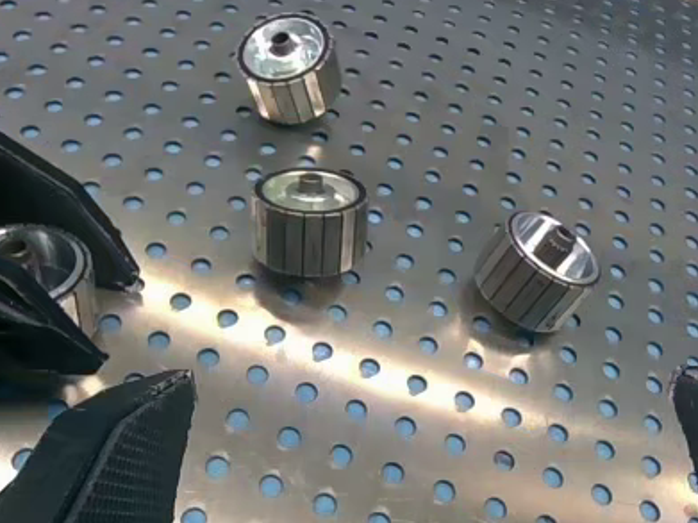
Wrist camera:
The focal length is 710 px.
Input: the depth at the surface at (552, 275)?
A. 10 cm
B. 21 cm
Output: B
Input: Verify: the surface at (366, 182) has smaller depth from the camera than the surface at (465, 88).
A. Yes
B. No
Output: A
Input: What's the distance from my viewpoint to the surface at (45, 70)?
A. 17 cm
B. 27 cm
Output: B
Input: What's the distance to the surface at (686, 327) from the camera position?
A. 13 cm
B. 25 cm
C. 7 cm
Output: B
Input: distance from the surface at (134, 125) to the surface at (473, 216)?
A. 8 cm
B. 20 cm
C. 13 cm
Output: C
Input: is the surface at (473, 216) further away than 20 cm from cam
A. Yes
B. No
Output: A
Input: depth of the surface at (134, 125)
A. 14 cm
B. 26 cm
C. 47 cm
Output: B
